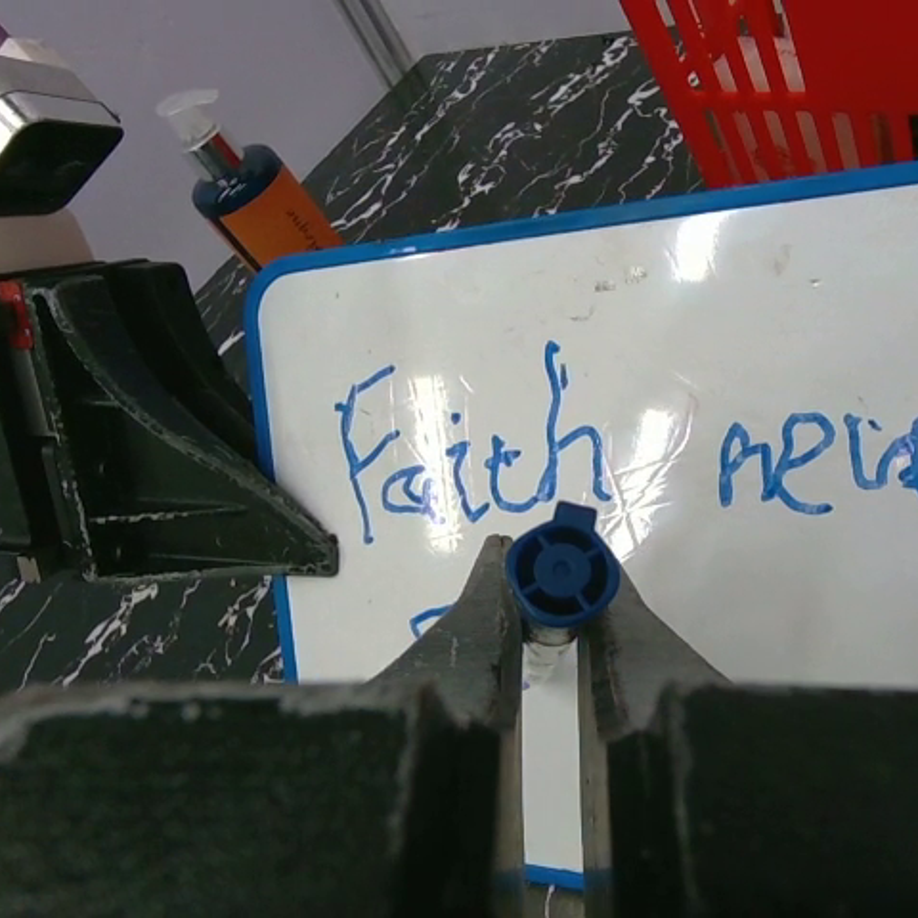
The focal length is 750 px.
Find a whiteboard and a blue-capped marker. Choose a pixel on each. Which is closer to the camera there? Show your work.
Whiteboard: pixel (855, 410), depth ≈ 19.6 cm
Blue-capped marker: pixel (563, 568), depth ≈ 10.0 cm
Depths: 10.0 < 19.6
Closer: blue-capped marker
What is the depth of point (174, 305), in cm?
26.4
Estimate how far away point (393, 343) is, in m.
0.24
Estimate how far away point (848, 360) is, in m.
0.20
